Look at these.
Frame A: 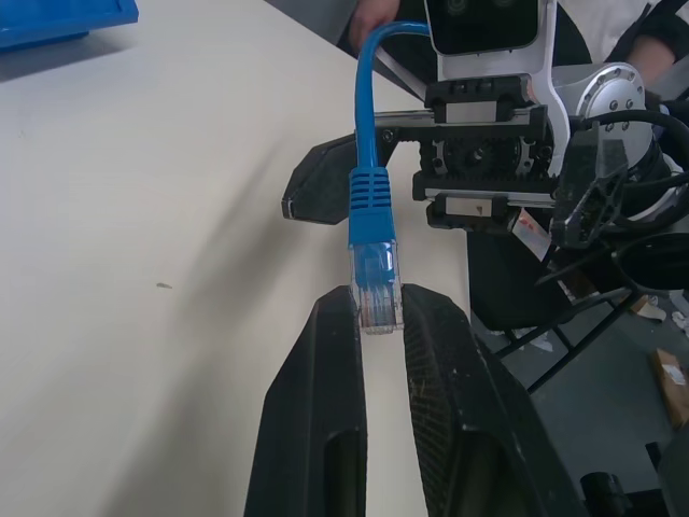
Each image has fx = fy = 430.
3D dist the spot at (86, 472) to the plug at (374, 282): 4.2in
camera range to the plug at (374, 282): 3.8in
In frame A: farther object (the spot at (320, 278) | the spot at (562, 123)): The spot at (320, 278)
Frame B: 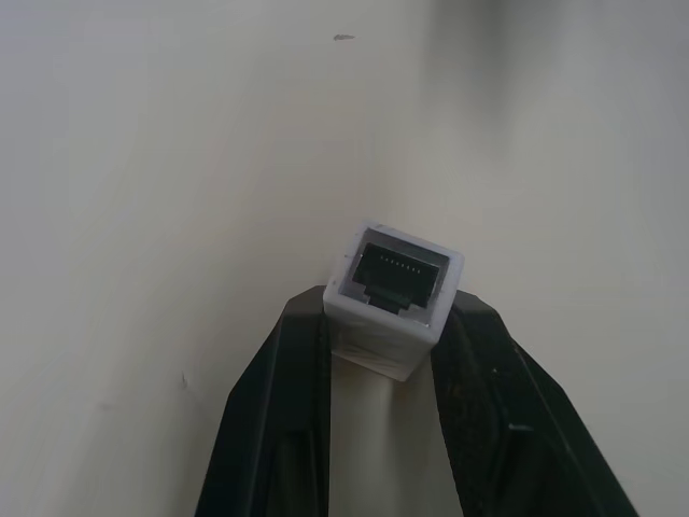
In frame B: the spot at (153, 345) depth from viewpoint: 4.1in
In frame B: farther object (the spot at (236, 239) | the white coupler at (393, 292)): The spot at (236, 239)
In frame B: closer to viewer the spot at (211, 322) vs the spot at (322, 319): The spot at (322, 319)
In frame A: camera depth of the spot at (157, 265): 7.7in
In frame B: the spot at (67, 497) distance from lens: 3.6in
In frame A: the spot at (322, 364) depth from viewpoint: 2.7in
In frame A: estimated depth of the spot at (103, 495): 4.9in
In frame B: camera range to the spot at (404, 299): 3.0in
